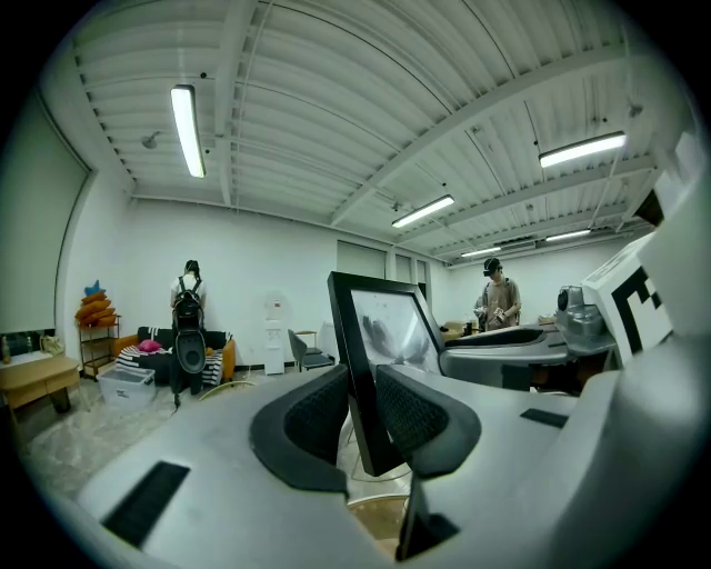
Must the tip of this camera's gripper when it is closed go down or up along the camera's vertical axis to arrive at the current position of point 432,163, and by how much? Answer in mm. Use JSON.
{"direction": "up", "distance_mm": 1563}

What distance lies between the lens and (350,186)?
2.229 m

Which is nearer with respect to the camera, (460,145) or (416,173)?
(460,145)

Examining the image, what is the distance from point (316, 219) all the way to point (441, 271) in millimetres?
4262

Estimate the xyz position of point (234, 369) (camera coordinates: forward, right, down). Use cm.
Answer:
(210.5, -190.4, 128.9)

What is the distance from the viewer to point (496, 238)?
3421mm

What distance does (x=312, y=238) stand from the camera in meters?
3.071

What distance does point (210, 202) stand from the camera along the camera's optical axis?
1941mm

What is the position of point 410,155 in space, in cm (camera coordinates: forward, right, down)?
(147.3, 55.0, -138.7)

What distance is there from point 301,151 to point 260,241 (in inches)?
62.46

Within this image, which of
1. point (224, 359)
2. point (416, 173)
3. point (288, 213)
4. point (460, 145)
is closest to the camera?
point (460, 145)

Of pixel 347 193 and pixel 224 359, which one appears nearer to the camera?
pixel 224 359

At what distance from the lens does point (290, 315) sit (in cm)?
271.2

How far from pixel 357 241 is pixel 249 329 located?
2.735 metres

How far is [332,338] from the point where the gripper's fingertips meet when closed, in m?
2.793

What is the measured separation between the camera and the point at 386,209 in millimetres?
2869

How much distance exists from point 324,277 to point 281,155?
6.867 ft

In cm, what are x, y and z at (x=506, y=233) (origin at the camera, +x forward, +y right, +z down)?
(320.2, 356.1, -126.4)

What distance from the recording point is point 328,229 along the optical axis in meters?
3.288

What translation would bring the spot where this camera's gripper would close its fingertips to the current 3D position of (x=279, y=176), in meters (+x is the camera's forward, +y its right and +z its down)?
(1.822, -1.082, -1.554)

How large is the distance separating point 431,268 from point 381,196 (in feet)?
10.542

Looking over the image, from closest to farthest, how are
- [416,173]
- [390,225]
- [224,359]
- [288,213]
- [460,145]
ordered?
[460,145], [224,359], [416,173], [288,213], [390,225]

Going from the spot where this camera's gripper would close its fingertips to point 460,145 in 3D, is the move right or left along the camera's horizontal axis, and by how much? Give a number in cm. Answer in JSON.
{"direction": "right", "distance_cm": 111.0}

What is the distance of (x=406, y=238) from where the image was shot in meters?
3.846

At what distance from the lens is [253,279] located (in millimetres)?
2437

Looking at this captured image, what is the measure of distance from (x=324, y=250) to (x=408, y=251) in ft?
8.300

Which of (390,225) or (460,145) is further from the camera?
(390,225)
